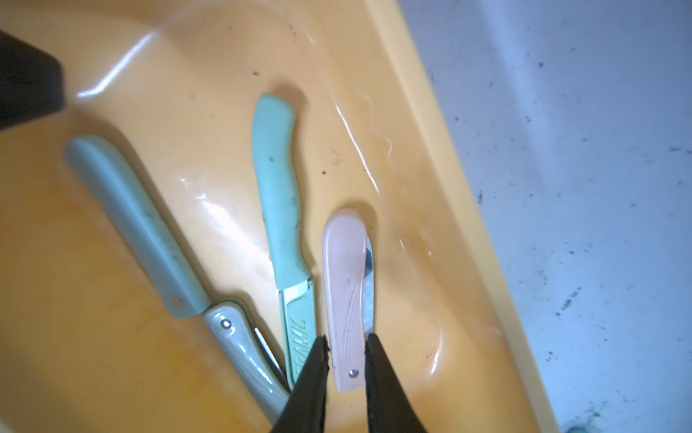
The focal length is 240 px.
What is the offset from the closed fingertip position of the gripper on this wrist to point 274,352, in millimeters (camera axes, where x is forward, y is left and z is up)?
(51, 42, -28)

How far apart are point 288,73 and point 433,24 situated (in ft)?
0.220

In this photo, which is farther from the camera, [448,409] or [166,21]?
[448,409]

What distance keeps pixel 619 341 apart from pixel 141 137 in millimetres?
282

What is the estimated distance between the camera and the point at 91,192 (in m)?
0.117

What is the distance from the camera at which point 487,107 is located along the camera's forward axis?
0.373ft

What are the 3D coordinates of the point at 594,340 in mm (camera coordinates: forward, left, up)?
(143, -149, -71)

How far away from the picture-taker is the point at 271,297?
0.451 ft

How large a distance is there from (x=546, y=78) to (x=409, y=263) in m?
0.102

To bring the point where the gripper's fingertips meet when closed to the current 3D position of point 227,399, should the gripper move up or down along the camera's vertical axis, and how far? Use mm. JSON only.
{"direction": "down", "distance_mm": 51}

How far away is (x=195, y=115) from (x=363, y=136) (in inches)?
3.16

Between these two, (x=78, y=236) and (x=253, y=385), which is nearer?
(x=78, y=236)

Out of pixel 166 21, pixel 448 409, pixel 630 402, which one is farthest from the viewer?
pixel 630 402

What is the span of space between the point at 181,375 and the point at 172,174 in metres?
0.099

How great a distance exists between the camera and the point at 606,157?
0.118 metres

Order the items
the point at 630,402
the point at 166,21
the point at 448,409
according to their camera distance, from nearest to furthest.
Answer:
1. the point at 166,21
2. the point at 448,409
3. the point at 630,402

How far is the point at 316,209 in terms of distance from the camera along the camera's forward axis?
0.125 meters

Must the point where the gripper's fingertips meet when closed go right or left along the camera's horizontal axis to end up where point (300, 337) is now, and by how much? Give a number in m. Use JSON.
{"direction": "left", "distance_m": 0.024}

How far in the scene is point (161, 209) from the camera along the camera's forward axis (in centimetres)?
12.5

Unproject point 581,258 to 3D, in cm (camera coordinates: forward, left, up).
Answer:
(13.1, -12.9, -2.3)

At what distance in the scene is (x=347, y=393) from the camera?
0.154 meters

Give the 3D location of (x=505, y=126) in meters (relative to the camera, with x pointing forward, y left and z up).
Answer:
(0.116, -0.078, 0.039)

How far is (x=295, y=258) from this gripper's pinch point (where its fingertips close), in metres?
0.048

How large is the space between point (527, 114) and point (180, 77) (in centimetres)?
16.2

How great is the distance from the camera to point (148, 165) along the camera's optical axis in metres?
0.120

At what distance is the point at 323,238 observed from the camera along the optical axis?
0.119 metres
